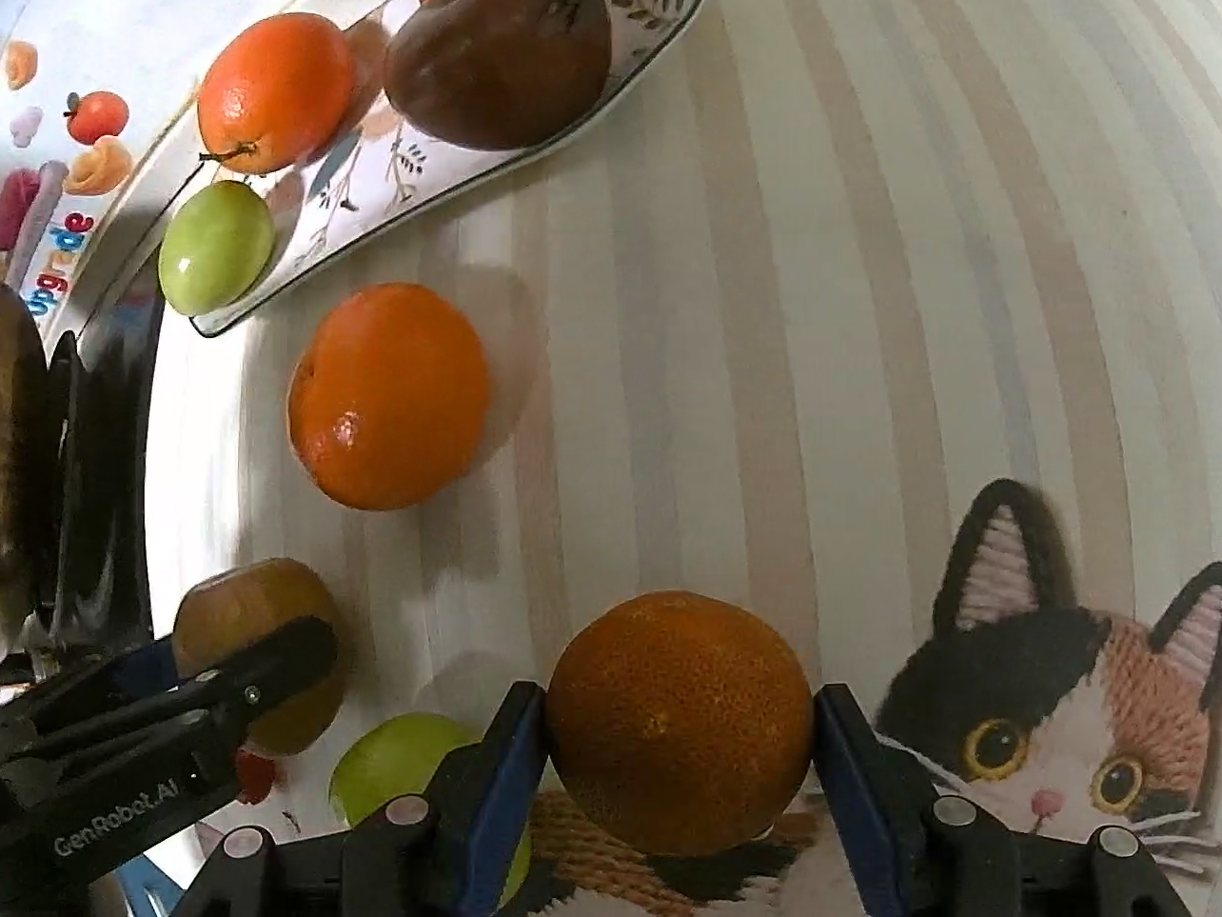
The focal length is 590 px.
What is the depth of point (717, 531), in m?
0.145
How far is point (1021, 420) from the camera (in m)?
0.121
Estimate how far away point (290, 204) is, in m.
0.196
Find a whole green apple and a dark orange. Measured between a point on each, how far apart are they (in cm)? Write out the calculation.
Whole green apple: pixel (396, 769), depth ≈ 13.0 cm
Dark orange: pixel (681, 722), depth ≈ 9.2 cm
Offset in the image plane ≈ 7.8 cm
Depth offset = 13.0 − 9.2 = 3.8 cm
Total distance = √(offset in the image plane² + depth offset²) = √(7.8² + 3.8²) = 8.7 cm
